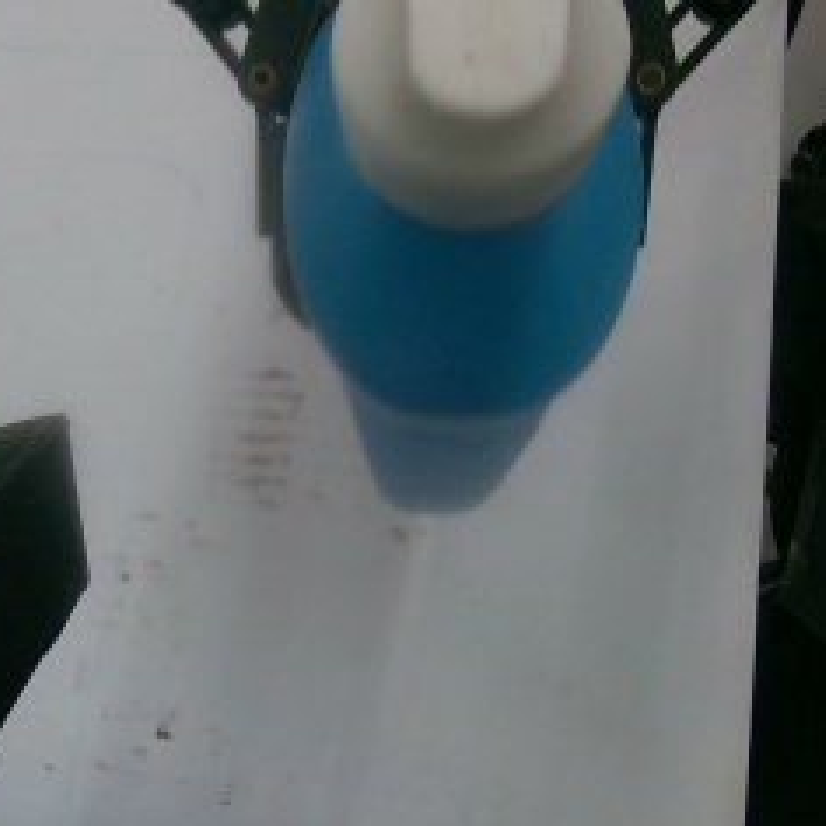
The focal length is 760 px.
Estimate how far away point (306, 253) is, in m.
0.108
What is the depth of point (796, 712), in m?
0.416
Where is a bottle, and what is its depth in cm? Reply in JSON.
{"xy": [467, 201], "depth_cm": 8.5}
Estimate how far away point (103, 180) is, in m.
0.435
